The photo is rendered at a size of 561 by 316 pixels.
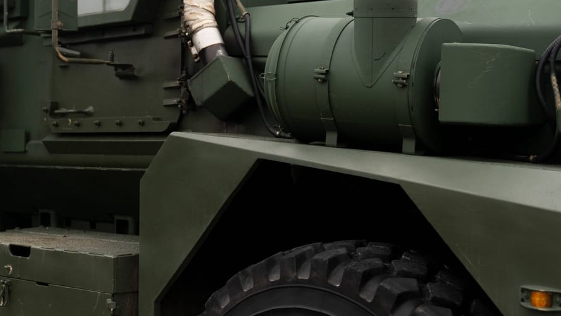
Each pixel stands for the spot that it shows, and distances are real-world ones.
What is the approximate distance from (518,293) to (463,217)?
0.86ft

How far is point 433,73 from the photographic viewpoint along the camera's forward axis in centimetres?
337

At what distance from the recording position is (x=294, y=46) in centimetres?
369

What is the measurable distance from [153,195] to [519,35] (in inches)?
56.2

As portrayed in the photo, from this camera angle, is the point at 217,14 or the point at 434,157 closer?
the point at 434,157

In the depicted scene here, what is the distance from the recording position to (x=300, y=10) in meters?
4.27

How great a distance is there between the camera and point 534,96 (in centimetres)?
331

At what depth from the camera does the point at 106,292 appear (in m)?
3.95

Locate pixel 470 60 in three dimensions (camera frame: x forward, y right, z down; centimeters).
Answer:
(318, 59, -30)

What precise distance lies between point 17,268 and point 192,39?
48.5 inches

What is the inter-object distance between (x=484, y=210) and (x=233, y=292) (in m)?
1.00

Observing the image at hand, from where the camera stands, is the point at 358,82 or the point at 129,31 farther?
the point at 129,31

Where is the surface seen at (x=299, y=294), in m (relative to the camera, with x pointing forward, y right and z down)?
(3.27, 0.06, 0.43)

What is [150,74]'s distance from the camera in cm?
464

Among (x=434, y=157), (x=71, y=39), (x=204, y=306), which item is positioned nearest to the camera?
(x=434, y=157)

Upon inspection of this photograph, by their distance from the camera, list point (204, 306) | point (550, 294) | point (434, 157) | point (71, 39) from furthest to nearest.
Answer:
point (71, 39) > point (204, 306) > point (434, 157) > point (550, 294)

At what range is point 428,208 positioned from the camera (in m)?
3.00

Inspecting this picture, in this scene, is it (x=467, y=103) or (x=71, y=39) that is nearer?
(x=467, y=103)

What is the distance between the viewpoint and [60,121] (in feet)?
16.6

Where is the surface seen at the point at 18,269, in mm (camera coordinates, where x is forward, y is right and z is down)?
(4423, -1113, 471)

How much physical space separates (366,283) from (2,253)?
6.64ft

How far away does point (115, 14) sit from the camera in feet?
15.3

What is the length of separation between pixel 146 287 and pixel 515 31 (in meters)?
1.62
